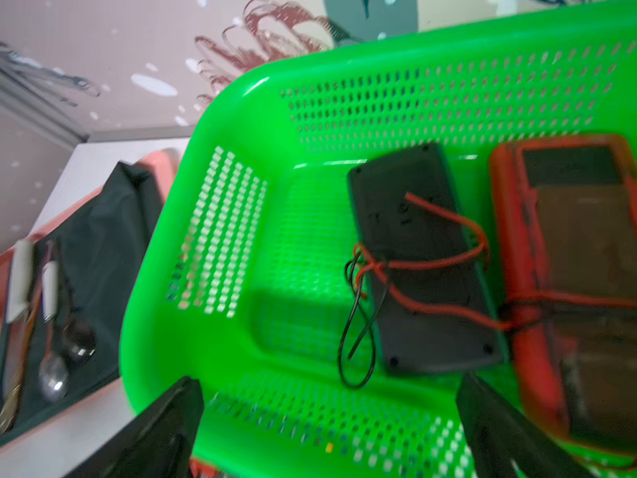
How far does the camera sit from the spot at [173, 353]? 191 mm.
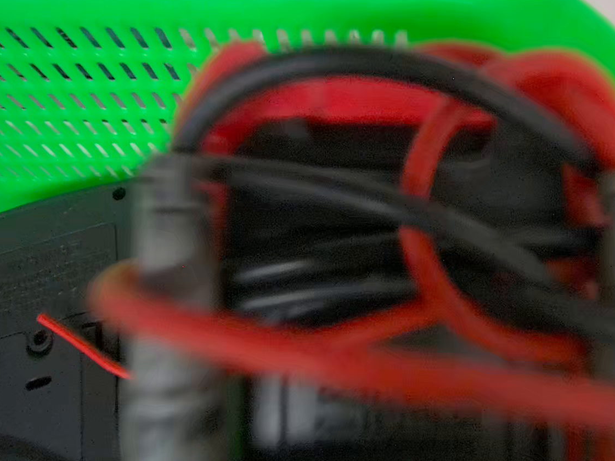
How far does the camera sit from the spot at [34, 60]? 141 mm.
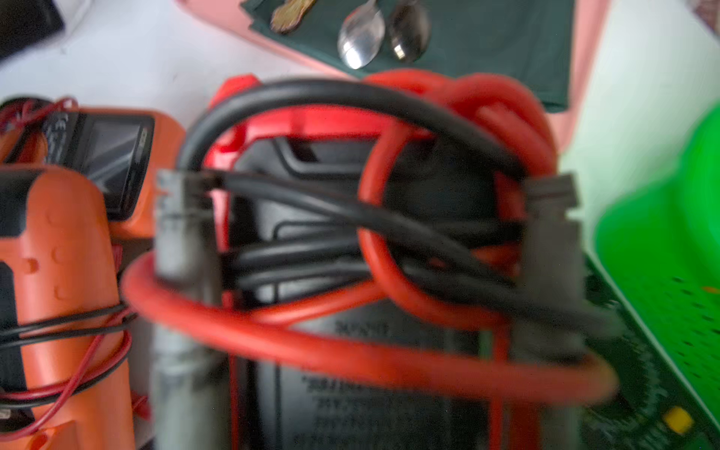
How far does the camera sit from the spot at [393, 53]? 216 mm.
